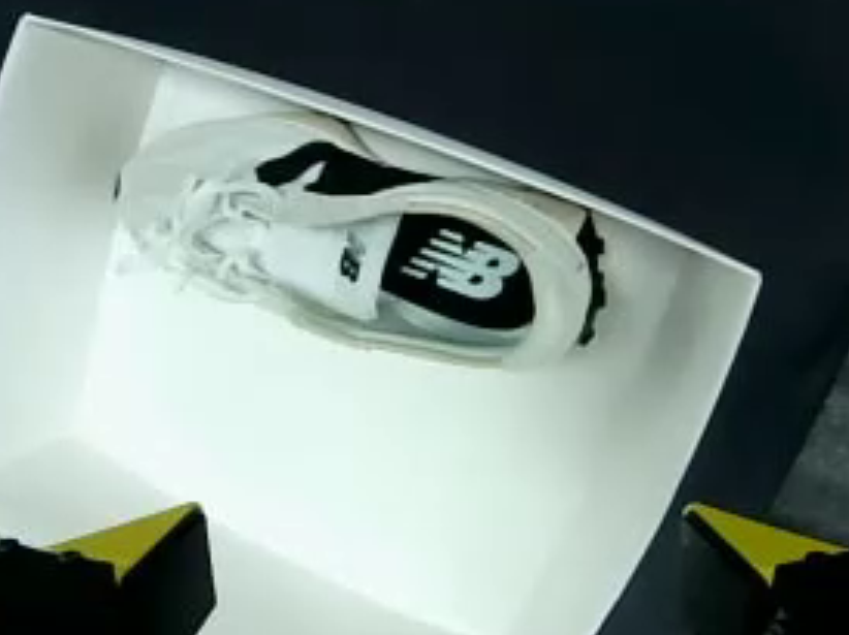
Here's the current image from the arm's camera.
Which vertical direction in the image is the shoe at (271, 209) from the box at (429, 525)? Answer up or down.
up
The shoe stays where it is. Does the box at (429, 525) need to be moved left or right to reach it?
left
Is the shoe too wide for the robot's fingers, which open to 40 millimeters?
yes
